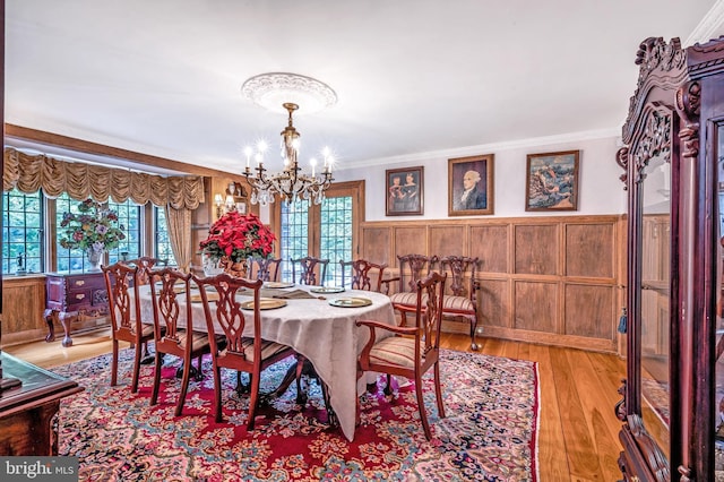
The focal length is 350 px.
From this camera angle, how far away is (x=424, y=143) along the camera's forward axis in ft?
14.1

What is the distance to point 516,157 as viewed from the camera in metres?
4.22

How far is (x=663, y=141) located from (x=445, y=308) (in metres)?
3.34

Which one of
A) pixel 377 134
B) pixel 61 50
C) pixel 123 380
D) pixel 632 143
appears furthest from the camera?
pixel 377 134

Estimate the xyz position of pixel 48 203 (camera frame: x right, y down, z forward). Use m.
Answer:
(-4.09, -0.49, 4.50)

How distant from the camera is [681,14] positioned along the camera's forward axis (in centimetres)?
177

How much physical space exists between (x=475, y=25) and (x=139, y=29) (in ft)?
6.06

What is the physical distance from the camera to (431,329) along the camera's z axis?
2.50 m

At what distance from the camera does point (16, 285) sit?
4.02 m

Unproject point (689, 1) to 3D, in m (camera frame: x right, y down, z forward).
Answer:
(1.59, -1.16, 1.67)

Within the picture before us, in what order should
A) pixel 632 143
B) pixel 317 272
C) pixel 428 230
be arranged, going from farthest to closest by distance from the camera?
pixel 317 272 > pixel 428 230 > pixel 632 143

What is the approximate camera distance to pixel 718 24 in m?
1.75

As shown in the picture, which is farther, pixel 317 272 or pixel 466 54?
pixel 317 272

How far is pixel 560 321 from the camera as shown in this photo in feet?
13.1

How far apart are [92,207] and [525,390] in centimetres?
553

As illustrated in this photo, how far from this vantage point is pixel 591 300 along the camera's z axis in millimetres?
3875

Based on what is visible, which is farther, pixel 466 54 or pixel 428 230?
pixel 428 230

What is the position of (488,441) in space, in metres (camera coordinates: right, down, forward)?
(0.77, 1.23, 2.12)

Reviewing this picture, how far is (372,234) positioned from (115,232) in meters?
3.46

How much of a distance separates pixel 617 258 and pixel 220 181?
5.52 metres

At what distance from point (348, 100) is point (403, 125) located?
0.86m

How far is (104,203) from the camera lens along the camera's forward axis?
4938 mm

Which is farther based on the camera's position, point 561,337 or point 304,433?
point 561,337
